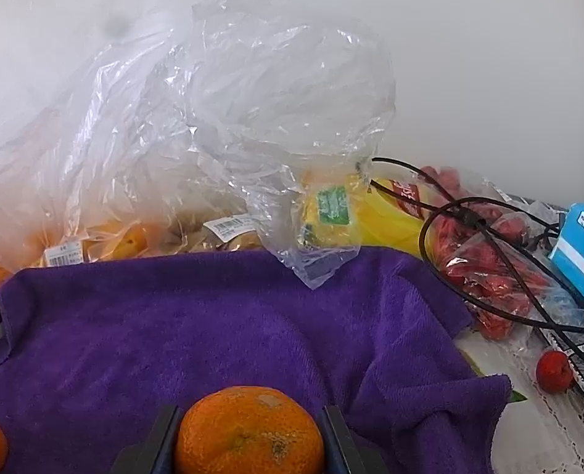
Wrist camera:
depth at the spot at (x=281, y=367) = 21.4 centimeters
less depth (the purple towel at (x=181, y=330) vs the large mandarin at (x=248, y=453)) = the large mandarin
the loose red fruit at (x=554, y=370) camera range = 18.3 centimeters
farther target (the spot at (x=140, y=393), the spot at (x=244, y=460)) = the spot at (x=140, y=393)
